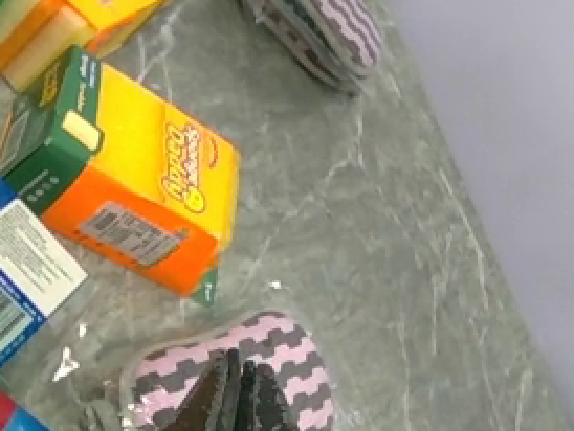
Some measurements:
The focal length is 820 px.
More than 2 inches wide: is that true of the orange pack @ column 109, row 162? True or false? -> true
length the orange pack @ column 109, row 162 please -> about 5.5 inches
